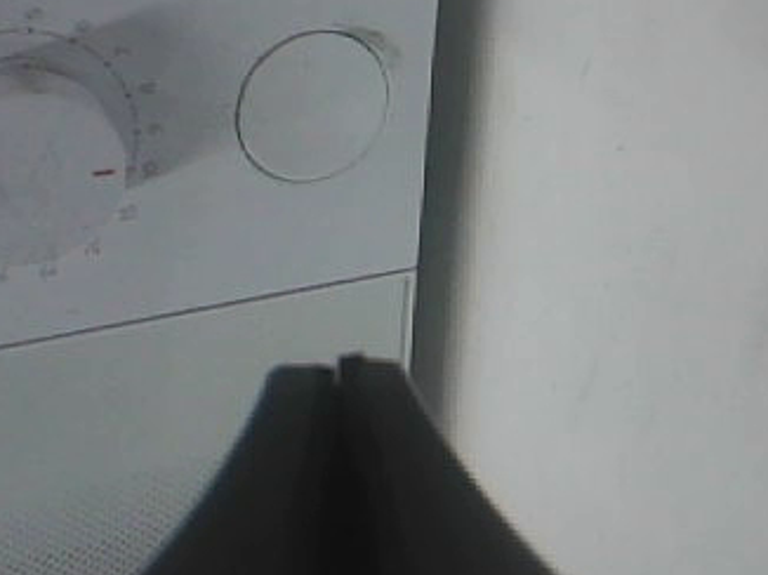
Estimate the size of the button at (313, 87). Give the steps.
Actual span: about 3.5 cm
Opposite edges: (313, 31), (313, 182)
Span in the image = 182 - 31 = 151 px
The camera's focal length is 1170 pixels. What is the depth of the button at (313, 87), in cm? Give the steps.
Distance = focal length * actual span / span in the image = 1170 * 3.5 / 151 = 27.1 cm
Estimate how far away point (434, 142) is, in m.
0.305
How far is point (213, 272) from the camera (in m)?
0.262
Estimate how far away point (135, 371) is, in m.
0.265
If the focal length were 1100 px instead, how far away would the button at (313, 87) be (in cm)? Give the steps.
Distance = focal length * actual span / span in the image = 1100 * 3.5 / 151 = 25.5 cm
